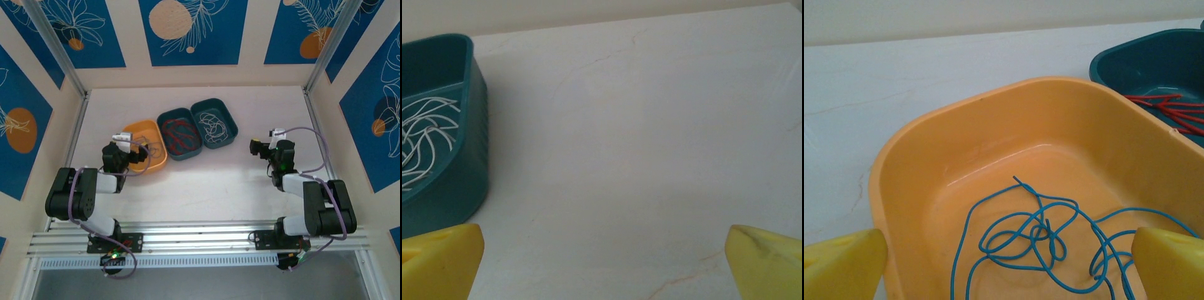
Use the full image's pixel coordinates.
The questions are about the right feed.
How far should the end effector advance along its axis to be level with the orange tray seen at [904, 156], in cm? Leave out the unit.
Answer: 5.9
In which lateral direction, left or right, does the orange tray seen at [904, 156] sit relative to the gripper?
Answer: left
How much do I need to move up or down, in my own frame, to center the gripper on the orange tray seen at [904, 156], in cm? Leave out the unit. Positive means up.
Answer: 0.6
